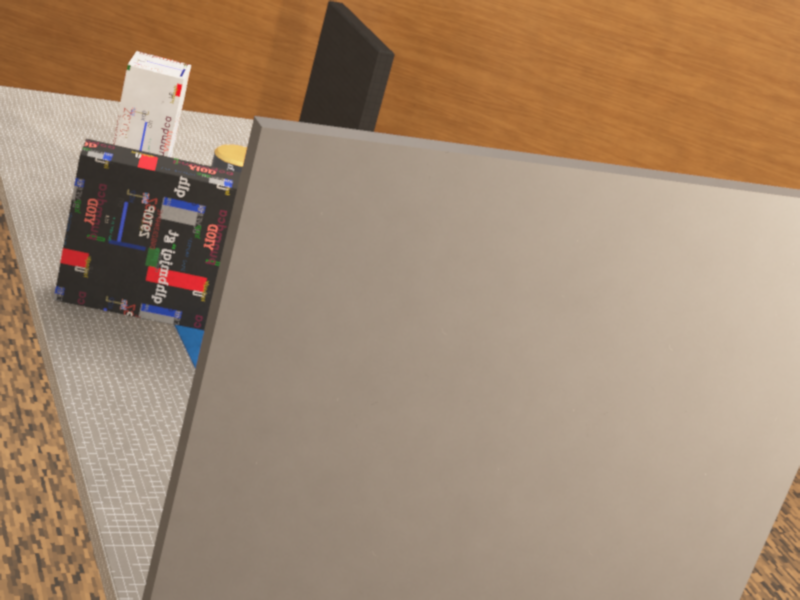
> Let me know the depth of pixel 371,476. No need to be exact. Reply in plain English.
The camera depth at pixel 371,476 is 4 ft.
> Which is closer to the camera if you compare pixel 715,253 and pixel 75,259? Reply in plain English.
Checking pixel 715,253 against pixel 75,259, the one with less depth is pixel 715,253.
> Which lies at the greater depth: pixel 116,214 or pixel 11,278? Reply in plain English.
Of pixel 116,214 and pixel 11,278, the more remote from the camera is pixel 11,278.
> Compared to pixel 445,368, how much farther from the lens is pixel 197,288? No need to be exact. Reply in plain English.
The offset in depth of pixel 197,288 relative to pixel 445,368 is 2 ft.
